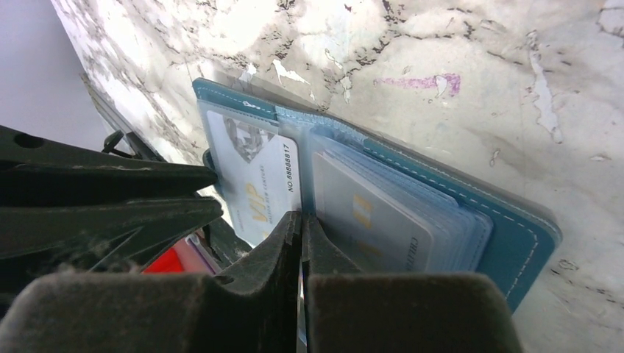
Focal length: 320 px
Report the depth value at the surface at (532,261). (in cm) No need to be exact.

It's roughly 8 centimetres from the lens.

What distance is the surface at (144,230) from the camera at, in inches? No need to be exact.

Roughly 6 inches from the viewpoint.

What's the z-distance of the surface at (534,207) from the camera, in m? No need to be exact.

About 0.08 metres from the camera.

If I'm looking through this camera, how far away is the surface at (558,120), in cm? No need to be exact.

7 centimetres or so.

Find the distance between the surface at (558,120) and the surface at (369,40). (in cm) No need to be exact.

About 5 centimetres apart.

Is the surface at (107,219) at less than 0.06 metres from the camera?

No.

